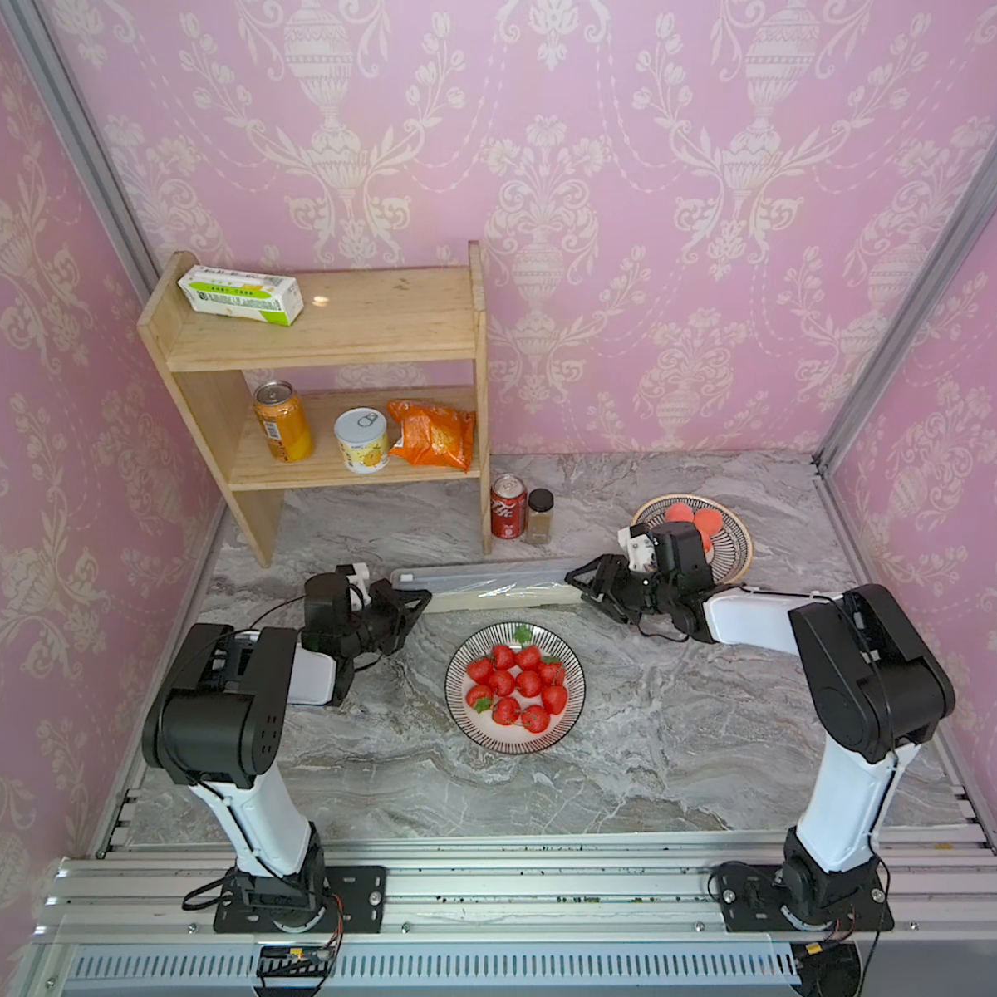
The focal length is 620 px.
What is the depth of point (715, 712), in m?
0.903
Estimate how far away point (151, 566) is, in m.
0.988
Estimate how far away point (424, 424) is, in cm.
90.1
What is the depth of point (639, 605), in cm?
87.0
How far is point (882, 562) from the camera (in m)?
1.098
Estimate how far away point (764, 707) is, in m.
0.910
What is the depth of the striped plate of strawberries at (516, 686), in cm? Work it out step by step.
Physical size ~ 20.6 cm
Endpoints: (446, 686), (587, 686)
Size in pixels = 587 - 446 = 141 px
Distance = focal length * physical size / size in pixels = 620 * 20.6 / 141 = 90.6 cm
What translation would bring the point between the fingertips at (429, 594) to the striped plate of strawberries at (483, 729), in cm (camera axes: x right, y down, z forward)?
8.6, 18.0, -8.9
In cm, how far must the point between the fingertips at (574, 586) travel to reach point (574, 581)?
4.0
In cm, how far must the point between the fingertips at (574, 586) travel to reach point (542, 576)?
5.5
